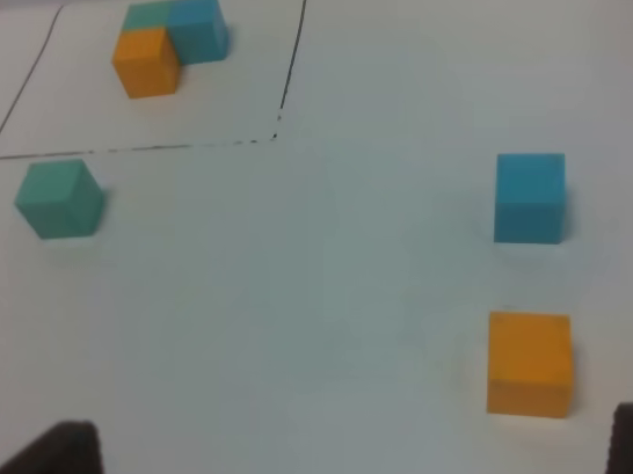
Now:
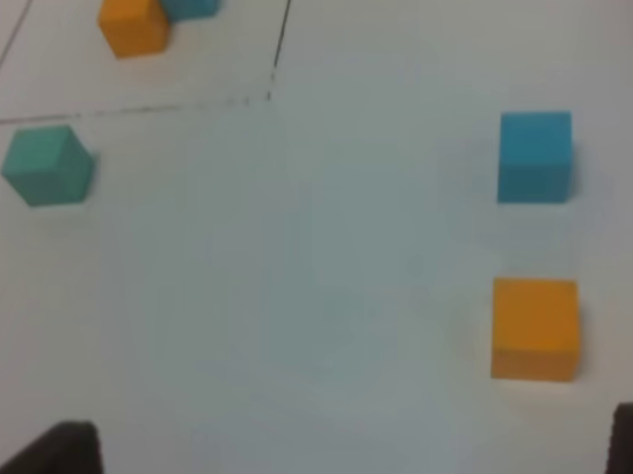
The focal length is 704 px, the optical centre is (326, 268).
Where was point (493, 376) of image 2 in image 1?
[488, 410]
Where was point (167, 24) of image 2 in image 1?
[179, 67]
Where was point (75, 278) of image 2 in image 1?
[82, 308]
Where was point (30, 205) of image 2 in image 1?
[41, 237]
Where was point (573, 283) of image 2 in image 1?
[566, 318]
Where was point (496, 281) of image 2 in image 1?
[492, 314]
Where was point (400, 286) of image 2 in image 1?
[399, 320]
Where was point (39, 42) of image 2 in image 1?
[56, 81]
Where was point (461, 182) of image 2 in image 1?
[460, 221]
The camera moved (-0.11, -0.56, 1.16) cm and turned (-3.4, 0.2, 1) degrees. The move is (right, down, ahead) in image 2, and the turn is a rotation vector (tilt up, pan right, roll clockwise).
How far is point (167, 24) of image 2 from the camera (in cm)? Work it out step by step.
Match in image 1: (179, 67)
Lens distortion: small
Without the rotation = (179, 67) rotated by (3.4, -0.2, -1) degrees = (170, 24)
Disparity in x = 170 - 167 = 3 px, too small to triangulate
Estimated depth ≈ 57.5 cm
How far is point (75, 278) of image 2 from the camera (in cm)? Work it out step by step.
Match in image 1: (82, 308)
Lens distortion: small
Without the rotation = (82, 308) rotated by (3.4, -0.2, -1) degrees = (80, 270)
Disparity in y = 270 - 278 = -8 px, too small to triangulate
Estimated depth ≈ 45.1 cm
